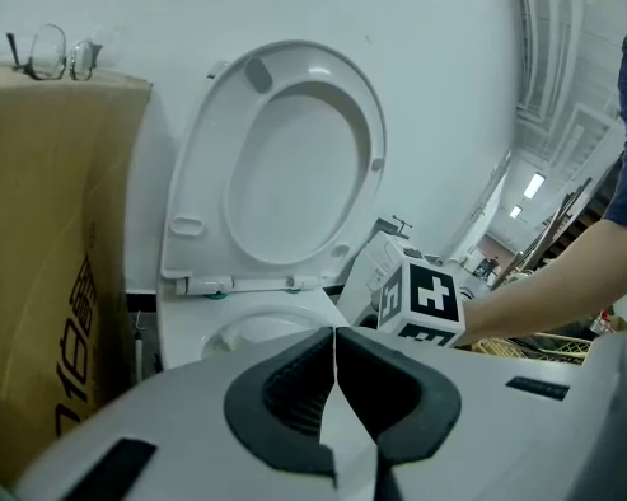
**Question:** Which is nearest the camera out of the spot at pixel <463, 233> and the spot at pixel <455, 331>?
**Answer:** The spot at pixel <455, 331>.

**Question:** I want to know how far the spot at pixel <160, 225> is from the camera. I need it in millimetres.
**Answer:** 422 millimetres.

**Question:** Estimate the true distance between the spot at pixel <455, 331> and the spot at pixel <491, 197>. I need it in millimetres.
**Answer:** 3268 millimetres.

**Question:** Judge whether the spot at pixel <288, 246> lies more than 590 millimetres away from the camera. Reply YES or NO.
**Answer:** NO.

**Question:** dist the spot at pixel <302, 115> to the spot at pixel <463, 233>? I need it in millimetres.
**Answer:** 3097 millimetres.

